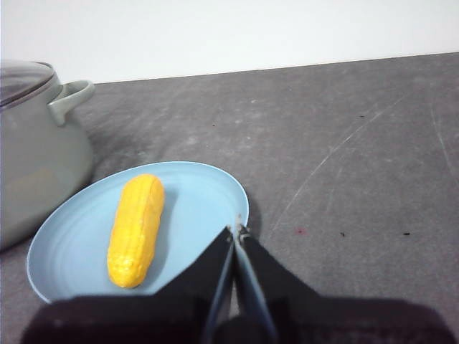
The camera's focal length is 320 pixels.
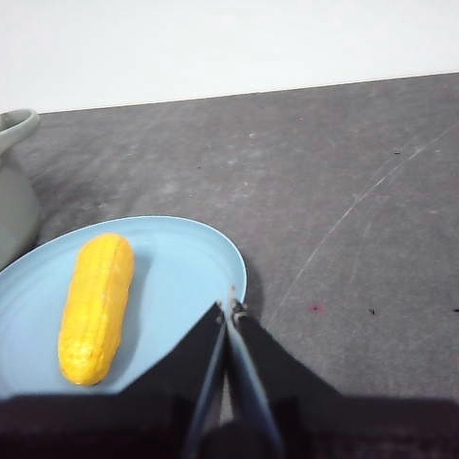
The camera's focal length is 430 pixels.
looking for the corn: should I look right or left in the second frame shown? Left.
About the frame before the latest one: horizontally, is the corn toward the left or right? Left.
